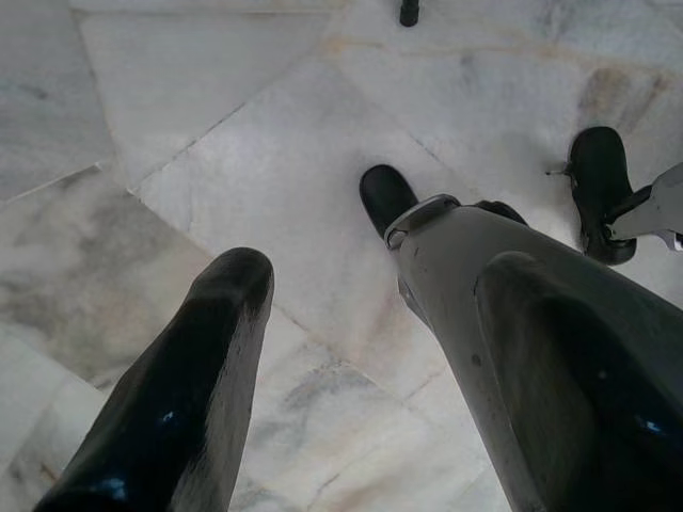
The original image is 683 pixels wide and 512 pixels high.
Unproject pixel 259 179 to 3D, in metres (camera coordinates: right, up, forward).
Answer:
(-0.114, 0.113, 0.589)

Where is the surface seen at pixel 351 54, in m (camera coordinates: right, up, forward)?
(0.013, 0.270, 0.552)

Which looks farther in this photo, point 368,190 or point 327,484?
point 327,484

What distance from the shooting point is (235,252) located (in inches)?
4.25

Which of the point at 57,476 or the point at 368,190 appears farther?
the point at 57,476

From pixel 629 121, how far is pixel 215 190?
580 millimetres

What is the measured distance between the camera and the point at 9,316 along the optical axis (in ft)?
2.097

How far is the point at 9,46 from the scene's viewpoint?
54.3 cm

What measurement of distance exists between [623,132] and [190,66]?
0.595m

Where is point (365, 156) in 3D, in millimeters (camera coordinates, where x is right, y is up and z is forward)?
(32, 144, 584)

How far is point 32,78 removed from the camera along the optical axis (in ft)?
1.812

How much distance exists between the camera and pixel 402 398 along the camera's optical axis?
0.668 metres

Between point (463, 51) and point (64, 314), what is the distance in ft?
2.247

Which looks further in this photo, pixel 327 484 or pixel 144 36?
pixel 327 484

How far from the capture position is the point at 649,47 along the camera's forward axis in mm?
557

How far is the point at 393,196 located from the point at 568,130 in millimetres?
264

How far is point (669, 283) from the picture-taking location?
633mm

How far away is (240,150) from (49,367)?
0.457m

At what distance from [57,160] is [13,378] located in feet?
1.171

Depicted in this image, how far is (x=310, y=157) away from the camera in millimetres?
583

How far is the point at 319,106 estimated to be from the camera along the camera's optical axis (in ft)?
1.860
